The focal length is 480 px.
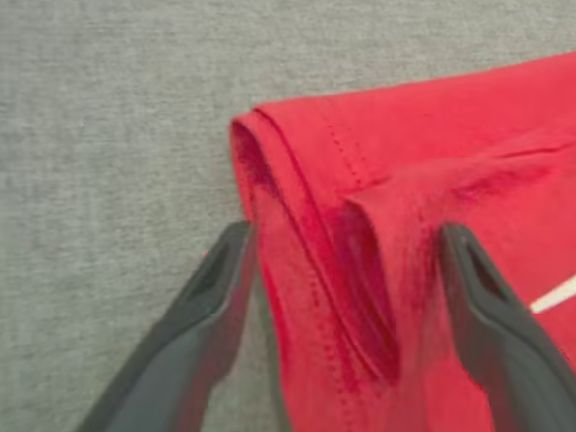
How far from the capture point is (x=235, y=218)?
0.418ft

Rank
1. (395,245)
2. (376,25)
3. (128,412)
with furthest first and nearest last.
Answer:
(376,25)
(395,245)
(128,412)

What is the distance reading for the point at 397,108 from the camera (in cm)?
13.6

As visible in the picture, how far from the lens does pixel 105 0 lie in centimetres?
14.4

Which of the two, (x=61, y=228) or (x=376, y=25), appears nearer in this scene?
(x=61, y=228)

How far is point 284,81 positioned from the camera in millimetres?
145

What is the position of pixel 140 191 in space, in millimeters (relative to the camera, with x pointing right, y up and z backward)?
(-37, 6, -125)

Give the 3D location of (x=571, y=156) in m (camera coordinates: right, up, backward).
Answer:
(0.082, 0.017, -0.130)

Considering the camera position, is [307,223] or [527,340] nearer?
[527,340]

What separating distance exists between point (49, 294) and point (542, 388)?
104mm

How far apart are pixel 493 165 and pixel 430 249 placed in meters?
0.033

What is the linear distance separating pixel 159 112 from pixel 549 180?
10.9 cm

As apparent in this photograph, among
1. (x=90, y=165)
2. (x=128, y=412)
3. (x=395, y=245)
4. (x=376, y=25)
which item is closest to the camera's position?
(x=128, y=412)

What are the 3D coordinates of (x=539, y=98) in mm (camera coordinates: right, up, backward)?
(84, 39, -151)

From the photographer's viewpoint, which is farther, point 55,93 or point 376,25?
point 376,25

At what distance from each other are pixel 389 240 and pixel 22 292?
0.084m

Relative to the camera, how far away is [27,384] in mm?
108

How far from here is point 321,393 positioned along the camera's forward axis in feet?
0.368

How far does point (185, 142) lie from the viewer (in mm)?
132

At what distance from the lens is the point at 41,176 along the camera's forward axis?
0.122 meters

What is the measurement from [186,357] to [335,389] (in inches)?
1.98

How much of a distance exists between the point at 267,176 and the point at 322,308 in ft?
0.121

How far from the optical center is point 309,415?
11.1cm
